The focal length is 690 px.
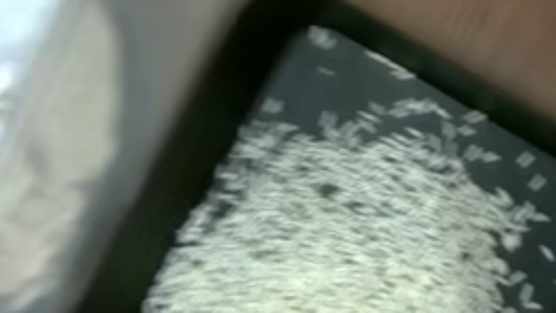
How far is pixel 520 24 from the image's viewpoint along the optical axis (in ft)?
0.86

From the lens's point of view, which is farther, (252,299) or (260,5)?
(252,299)

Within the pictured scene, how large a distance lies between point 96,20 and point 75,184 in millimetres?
73

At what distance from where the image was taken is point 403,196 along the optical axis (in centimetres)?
27.9

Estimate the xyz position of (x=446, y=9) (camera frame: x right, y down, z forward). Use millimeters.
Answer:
(69, -59, 274)

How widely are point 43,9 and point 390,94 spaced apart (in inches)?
6.45

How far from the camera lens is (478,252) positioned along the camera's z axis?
0.875ft

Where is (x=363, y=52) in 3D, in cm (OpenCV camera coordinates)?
(3.6, -4.3, 28.7)

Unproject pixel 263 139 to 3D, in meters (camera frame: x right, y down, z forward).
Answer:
(-0.005, -0.007, 0.303)

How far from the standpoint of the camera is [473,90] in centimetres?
26.8

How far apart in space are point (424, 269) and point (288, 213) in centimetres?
6.3

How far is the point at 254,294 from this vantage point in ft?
0.99

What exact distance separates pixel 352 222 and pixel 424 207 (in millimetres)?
31

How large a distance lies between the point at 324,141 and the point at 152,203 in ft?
0.25

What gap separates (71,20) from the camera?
0.32 meters

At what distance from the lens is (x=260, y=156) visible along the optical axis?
0.995ft

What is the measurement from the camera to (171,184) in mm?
301

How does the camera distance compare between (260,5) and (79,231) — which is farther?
(79,231)

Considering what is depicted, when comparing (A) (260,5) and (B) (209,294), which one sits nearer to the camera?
(A) (260,5)

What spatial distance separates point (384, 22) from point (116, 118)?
0.402 feet

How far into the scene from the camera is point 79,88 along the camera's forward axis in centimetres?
32.0
